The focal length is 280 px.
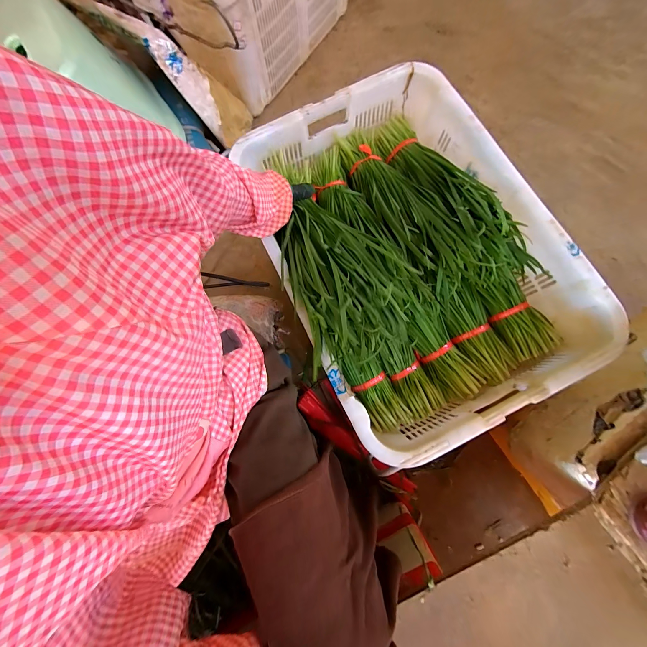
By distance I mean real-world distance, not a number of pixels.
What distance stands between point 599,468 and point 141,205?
0.585 m

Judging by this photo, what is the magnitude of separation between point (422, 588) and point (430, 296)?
44.6 centimetres

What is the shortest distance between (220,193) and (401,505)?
30.12 inches

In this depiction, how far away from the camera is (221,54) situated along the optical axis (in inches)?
31.02

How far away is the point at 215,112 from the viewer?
63.8cm

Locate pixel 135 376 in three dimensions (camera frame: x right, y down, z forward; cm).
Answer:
(-11.5, 3.3, 17.1)

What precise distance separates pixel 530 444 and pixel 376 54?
1.353 metres

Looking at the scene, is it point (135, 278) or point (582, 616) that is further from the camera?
point (582, 616)

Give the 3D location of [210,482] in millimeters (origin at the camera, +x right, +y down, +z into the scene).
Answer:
(-157, 220, 387)

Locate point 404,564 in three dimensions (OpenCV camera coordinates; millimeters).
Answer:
(139, 415, 480)

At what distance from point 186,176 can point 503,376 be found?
2.001 feet

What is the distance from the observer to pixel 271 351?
0.446 meters

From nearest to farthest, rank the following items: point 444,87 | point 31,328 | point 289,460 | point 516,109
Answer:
point 31,328
point 289,460
point 444,87
point 516,109

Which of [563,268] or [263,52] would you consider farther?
[263,52]

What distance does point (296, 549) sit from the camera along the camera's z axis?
31.2cm

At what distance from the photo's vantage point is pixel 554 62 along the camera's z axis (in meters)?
1.052

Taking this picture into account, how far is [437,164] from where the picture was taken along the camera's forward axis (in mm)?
595

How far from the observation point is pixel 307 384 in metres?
0.805

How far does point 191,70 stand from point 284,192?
40.7 cm

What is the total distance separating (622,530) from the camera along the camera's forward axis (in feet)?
1.078

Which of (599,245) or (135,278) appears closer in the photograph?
(135,278)

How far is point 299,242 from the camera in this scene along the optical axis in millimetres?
488

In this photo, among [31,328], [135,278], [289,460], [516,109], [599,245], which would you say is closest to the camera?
[31,328]
